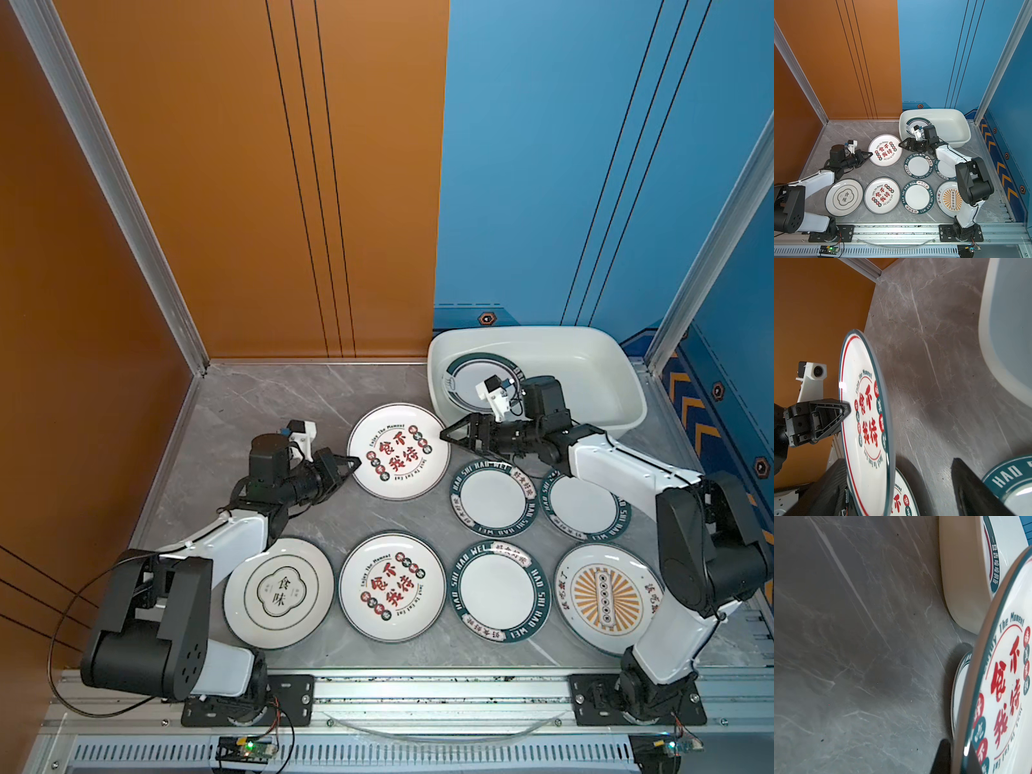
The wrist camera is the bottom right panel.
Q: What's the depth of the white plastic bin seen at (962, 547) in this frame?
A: around 27.9 centimeters
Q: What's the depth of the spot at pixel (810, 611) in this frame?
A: around 18.9 centimeters
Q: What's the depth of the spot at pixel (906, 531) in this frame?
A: around 28.2 centimeters
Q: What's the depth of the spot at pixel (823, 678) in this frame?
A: around 19.2 centimeters
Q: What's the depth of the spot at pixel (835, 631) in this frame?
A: around 20.2 centimeters
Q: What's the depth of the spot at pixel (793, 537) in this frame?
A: around 18.4 centimeters
